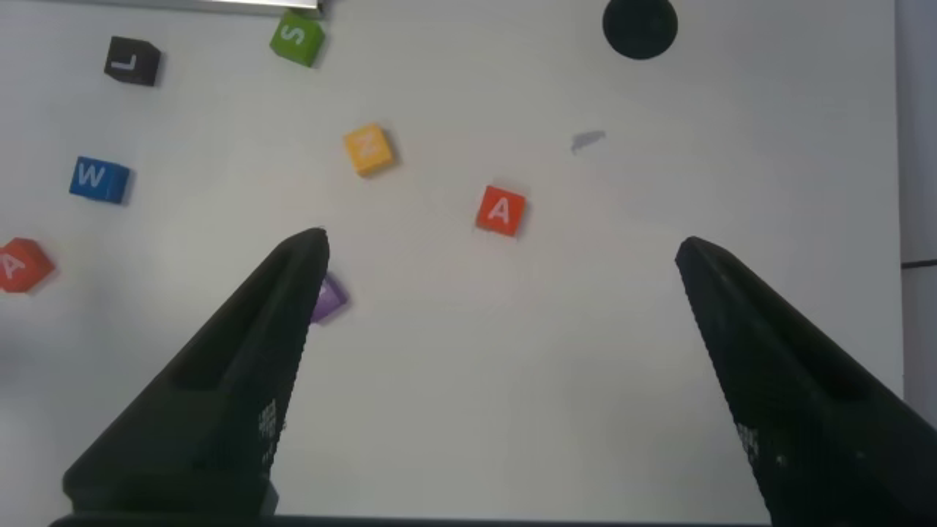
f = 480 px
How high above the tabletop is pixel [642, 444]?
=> Its height is 0.000m.
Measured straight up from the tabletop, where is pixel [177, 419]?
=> It's 0.282m up.
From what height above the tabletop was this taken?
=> The camera is at 0.358m.
